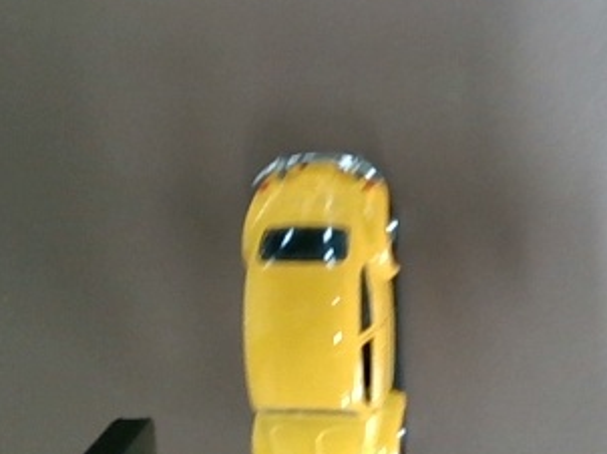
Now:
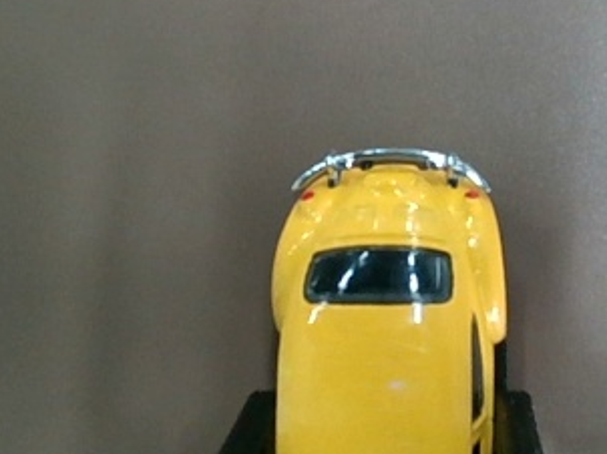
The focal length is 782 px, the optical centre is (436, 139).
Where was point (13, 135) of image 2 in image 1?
out of view
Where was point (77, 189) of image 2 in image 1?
out of view
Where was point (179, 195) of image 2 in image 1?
out of view
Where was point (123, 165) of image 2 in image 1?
out of view
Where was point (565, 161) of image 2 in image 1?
out of view
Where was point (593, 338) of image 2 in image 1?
out of view
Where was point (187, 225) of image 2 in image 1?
out of view
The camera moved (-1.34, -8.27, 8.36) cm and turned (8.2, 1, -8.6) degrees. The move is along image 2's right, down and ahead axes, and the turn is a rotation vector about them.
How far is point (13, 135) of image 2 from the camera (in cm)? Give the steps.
In image 1: out of view, so can't triangulate
Depth ≈ 17.5 cm
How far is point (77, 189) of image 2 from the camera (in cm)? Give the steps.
In image 1: out of view, so can't triangulate
Depth ≈ 17.2 cm
